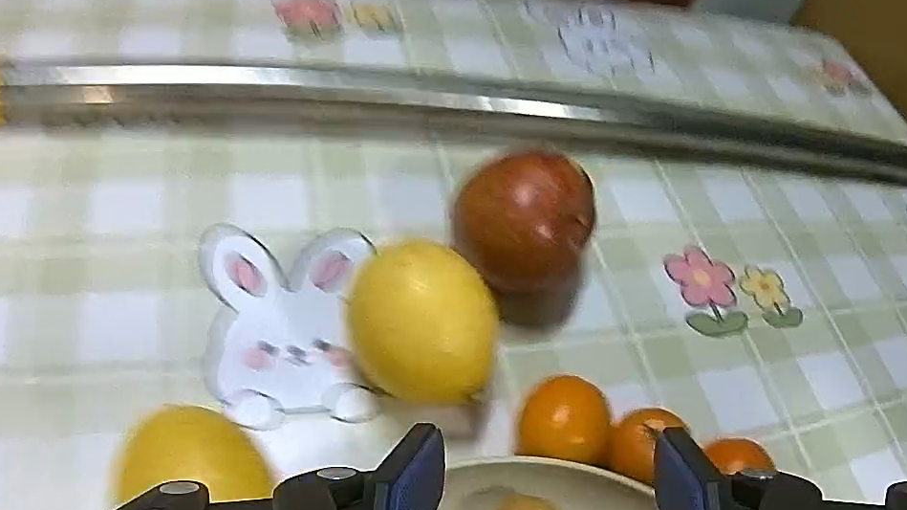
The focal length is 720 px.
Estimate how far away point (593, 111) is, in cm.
38.0
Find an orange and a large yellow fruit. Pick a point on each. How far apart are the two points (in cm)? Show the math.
Orange: at (562, 422), depth ~ 24.6 cm
Large yellow fruit: at (419, 305), depth ~ 23.0 cm
Difference in the image plane ~ 6.3 cm
Depth difference = 24.6 - 23.0 = 1.6 cm
Total distance = sqrt(difference in the image plane**2 + depth difference**2) = sqrt(6.3**2 + 1.6**2) = 6.5 cm
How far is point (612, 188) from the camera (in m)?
0.382
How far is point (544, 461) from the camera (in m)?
0.231
